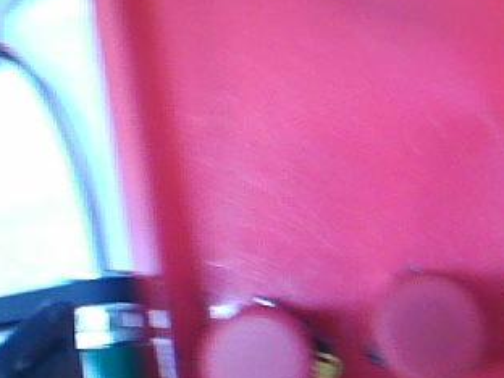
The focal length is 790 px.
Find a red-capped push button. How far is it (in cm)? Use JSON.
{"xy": [428, 320], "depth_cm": 26.1}
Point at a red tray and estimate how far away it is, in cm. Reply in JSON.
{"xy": [490, 67], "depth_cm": 35.8}
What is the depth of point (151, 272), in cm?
31.7
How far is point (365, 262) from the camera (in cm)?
34.3
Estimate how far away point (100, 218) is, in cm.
36.1
